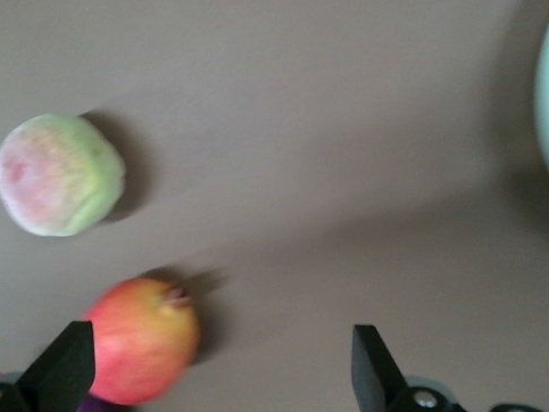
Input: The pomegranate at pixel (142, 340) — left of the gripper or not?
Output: Yes
